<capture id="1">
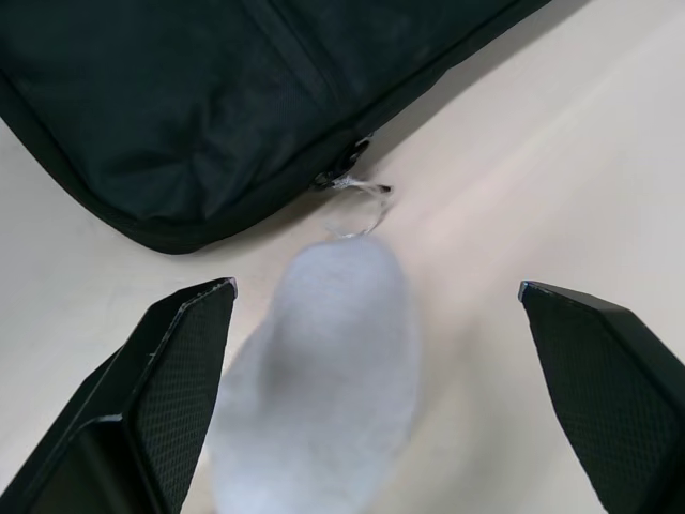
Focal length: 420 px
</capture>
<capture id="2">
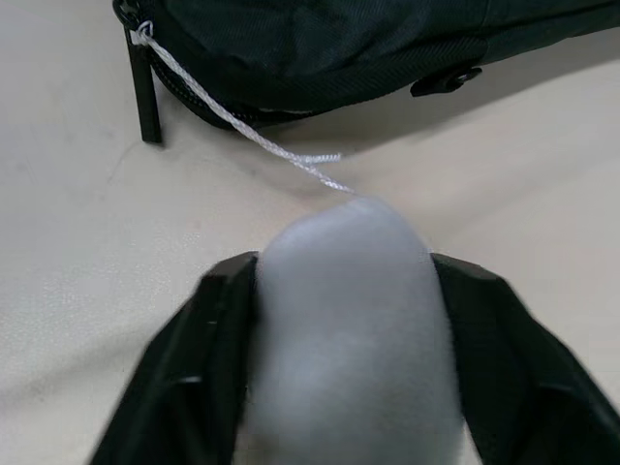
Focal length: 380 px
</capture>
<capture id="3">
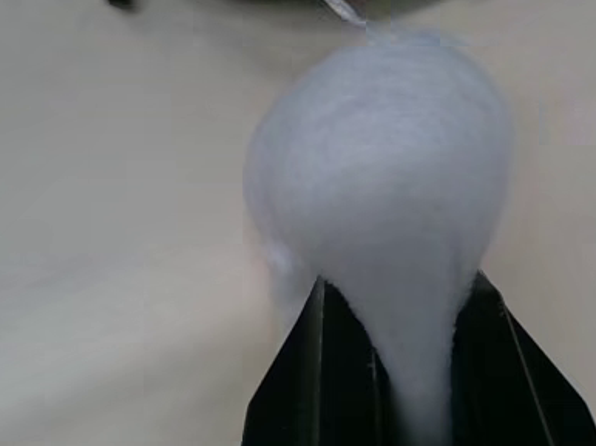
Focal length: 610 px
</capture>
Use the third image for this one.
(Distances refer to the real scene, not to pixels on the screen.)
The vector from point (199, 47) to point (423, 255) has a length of 7 centimetres.
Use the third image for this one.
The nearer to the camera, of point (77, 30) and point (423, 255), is point (423, 255).
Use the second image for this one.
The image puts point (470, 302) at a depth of 7 centimetres.
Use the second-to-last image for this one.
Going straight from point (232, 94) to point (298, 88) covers 2 centimetres.
